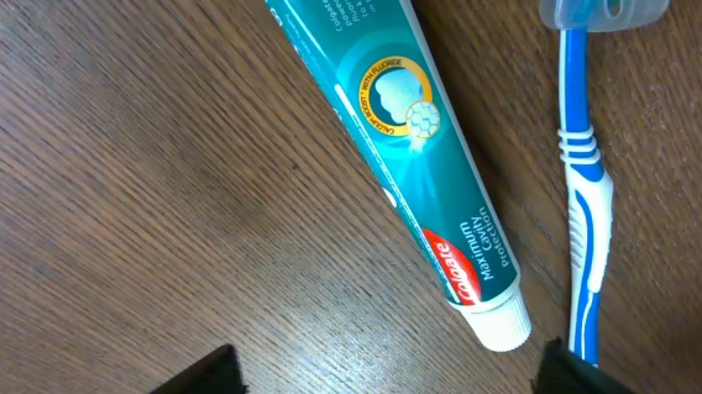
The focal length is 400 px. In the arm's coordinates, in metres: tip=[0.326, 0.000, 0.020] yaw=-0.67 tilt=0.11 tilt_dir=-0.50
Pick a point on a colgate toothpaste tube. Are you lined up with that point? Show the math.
Colgate toothpaste tube: at (410, 148)
Where the gripper would land: (378, 289)
Gap right in the image ~ 0.006 m
Gap up in the image ~ 0.049 m
Image right, in the arm's axes = (cos(yaw), sin(yaw)) = (cos(-0.67), sin(-0.67)) = (0.784, -0.621)
Image up, in the arm's axes = (-sin(yaw), cos(yaw)) = (0.621, 0.784)
Move = gap right * image right + gap up * image up = 0.006 * (0.784, -0.621) + 0.049 * (0.621, 0.784) = (0.035, 0.035) m
Target = tip + move = (0.326, 0.000) + (0.035, 0.035) = (0.361, 0.035) m
Length of the move = sqrt(0.035**2 + 0.035**2) = 0.049 m
Lined up (within 0.02 m)? 0.049 >= 0.02, so no
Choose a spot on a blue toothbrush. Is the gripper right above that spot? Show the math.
Blue toothbrush: at (586, 210)
Where the gripper would land: (378, 289)
Gap right in the image ~ 0.054 m
Gap up in the image ~ 0.030 m
Image right, in the arm's axes = (cos(yaw), sin(yaw)) = (cos(-0.67), sin(-0.67)) = (0.784, -0.621)
Image up, in the arm's axes = (-sin(yaw), cos(yaw)) = (0.621, 0.784)
Move = gap right * image right + gap up * image up = 0.054 * (0.784, -0.621) + 0.030 * (0.621, 0.784) = (0.061, -0.010) m
Target = tip + move = (0.326, 0.000) + (0.061, -0.010) = (0.387, -0.010) m
Length of the move = sqrt(0.061**2 + (-0.010)**2) = 0.062 m
Lined up (within 0.02 m)? 0.062 >= 0.02, so no
